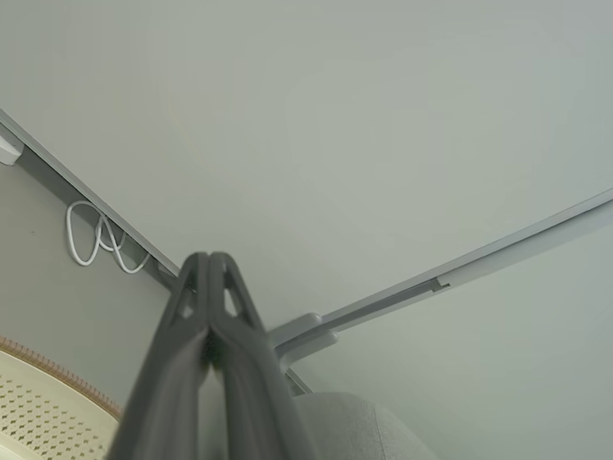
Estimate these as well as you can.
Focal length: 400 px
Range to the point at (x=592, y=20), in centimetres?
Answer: 61.9 centimetres
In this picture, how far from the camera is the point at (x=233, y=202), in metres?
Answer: 0.727 metres
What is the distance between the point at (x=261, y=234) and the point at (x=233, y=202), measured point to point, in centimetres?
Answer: 9.1 centimetres
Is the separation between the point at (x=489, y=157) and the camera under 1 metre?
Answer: Yes
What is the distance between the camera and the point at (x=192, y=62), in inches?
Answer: 22.6 inches
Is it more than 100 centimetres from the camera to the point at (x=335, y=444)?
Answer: No
